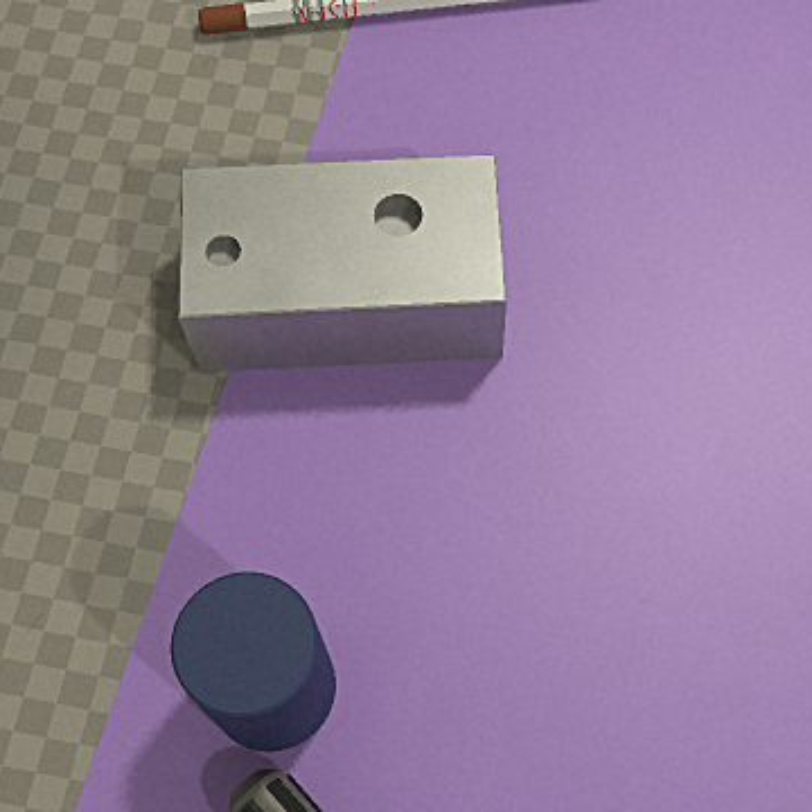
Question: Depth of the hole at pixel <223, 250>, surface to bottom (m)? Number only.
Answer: 0.006

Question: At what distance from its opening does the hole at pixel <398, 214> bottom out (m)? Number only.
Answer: 0.007

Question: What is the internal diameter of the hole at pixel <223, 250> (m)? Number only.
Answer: 0.009

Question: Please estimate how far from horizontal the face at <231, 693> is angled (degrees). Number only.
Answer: 0

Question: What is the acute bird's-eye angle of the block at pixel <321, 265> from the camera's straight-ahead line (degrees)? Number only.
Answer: 88

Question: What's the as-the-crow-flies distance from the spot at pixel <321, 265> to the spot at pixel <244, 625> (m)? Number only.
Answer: 0.098

